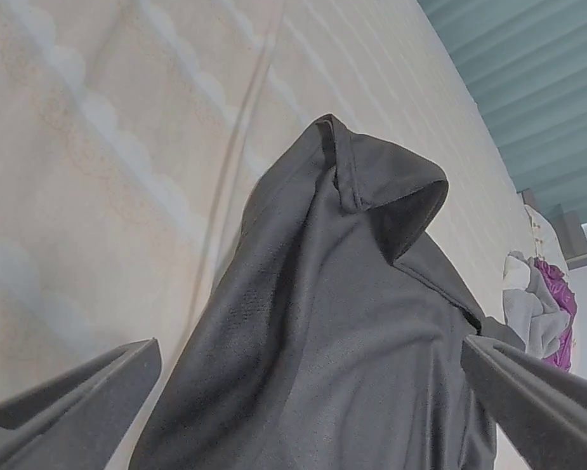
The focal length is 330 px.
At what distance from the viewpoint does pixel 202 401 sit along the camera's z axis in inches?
5.44

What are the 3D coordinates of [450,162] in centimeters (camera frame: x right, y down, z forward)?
(28.8, -12.8, 55.2)

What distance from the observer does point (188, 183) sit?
172mm

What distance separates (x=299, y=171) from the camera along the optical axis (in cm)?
23.1

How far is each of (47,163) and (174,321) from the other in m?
0.091

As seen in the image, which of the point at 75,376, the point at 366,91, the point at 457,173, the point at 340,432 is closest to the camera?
the point at 75,376

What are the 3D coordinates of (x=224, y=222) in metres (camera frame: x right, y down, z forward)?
(-0.039, -0.007, 0.184)

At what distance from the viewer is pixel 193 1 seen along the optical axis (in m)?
0.198

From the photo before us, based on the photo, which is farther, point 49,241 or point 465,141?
point 465,141

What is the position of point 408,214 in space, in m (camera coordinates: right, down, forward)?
(0.094, -0.016, 0.261)

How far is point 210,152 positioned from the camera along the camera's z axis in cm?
18.6

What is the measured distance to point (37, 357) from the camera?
0.108 meters

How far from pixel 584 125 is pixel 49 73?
1.952 metres

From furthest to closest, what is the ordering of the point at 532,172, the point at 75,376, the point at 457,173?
the point at 532,172
the point at 457,173
the point at 75,376

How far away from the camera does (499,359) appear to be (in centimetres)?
7.1

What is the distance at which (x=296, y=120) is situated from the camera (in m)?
0.252

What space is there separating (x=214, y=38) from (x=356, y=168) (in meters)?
0.143

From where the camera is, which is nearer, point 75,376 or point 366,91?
point 75,376

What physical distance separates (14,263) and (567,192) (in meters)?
2.161

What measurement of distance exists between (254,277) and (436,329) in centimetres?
24.5

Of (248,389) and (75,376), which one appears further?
(248,389)

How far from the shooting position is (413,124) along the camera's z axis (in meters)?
0.457

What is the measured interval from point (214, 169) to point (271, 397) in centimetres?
12.6
